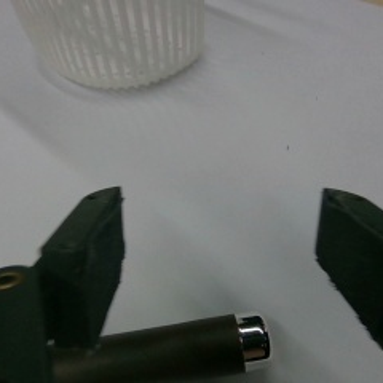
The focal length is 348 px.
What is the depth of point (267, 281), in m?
0.145
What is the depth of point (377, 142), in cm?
18.4
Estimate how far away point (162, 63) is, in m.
0.209
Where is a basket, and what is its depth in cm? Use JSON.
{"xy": [117, 40], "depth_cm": 18.8}
